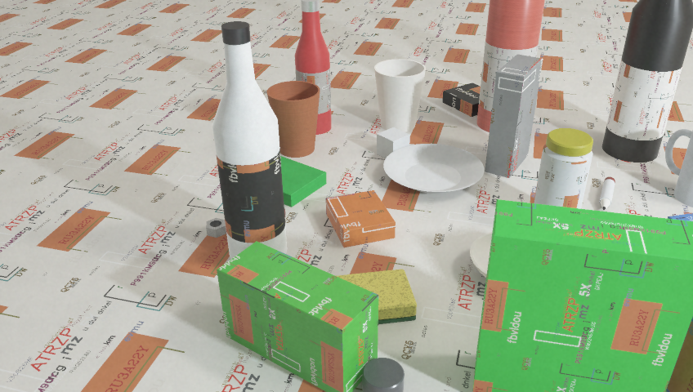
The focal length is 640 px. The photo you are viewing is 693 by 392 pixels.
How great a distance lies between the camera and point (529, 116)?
1.001 m

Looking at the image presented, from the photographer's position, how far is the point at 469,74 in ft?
4.541

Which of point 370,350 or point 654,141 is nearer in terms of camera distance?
point 370,350

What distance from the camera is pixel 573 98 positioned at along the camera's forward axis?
126.8 centimetres

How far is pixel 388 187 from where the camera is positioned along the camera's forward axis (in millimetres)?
982

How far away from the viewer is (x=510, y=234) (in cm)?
53.1

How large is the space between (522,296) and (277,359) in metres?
0.265

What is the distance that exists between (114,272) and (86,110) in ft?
1.797

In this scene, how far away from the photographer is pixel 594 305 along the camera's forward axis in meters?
0.543

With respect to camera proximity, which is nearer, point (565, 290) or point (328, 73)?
point (565, 290)

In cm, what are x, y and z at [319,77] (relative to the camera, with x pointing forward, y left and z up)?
(108.8, 4.5, 20.1)

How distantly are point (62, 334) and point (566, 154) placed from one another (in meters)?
0.638

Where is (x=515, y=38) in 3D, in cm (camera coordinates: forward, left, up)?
(104.2, -27.5, 25.6)

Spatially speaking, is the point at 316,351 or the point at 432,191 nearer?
the point at 316,351

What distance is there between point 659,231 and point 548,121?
67.7 cm

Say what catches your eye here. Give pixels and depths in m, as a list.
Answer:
- jar [564, 168]: 0.817 m
- cylinder [382, 376]: 0.630 m
- block [391, 141]: 1.034 m
- bottle [248, 152]: 0.727 m

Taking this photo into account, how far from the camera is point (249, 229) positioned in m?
0.782

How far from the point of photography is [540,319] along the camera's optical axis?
0.564m
